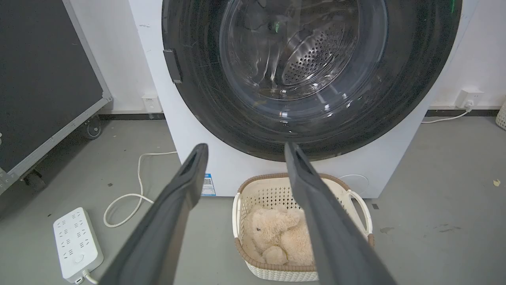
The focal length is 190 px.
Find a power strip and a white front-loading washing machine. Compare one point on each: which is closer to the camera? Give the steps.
Power strip: pixel (80, 252), depth ≈ 52.1 cm
White front-loading washing machine: pixel (311, 72), depth ≈ 42.4 cm
Comparison: 42.4 < 52.1
Answer: white front-loading washing machine
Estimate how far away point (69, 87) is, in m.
0.826
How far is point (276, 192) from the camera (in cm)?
57.1
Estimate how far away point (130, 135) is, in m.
1.041
